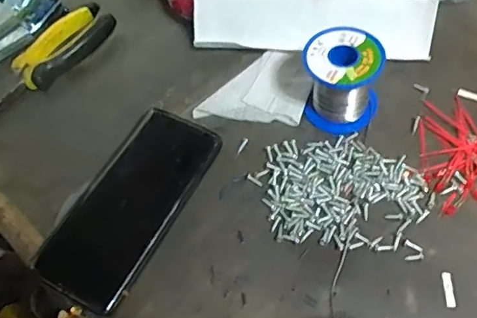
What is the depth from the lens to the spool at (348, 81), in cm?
41.1
